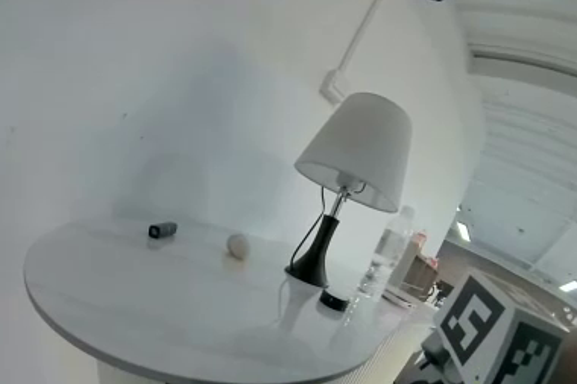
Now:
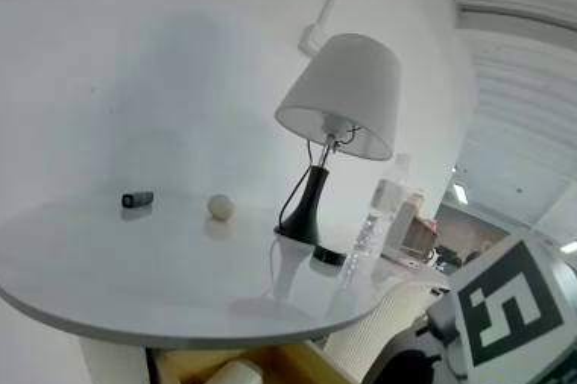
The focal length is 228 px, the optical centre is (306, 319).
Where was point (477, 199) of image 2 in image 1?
[480, 237]
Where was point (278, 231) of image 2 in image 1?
[288, 271]
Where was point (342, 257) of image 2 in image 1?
[346, 303]
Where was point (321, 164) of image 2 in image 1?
[332, 214]
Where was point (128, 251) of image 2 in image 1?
[159, 289]
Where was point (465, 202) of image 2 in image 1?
[468, 240]
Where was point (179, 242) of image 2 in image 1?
[203, 282]
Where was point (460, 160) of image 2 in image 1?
[465, 199]
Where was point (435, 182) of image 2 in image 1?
[439, 222]
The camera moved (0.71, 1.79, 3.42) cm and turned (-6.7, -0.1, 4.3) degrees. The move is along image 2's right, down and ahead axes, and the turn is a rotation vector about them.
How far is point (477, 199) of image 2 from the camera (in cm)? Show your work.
Match in image 1: (480, 237)
Lens distortion: too large to triangulate
Depth ~ 419.3 cm
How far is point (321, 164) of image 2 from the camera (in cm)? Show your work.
Match in image 1: (332, 214)
Lens distortion: too large to triangulate
Depth ~ 37.3 cm
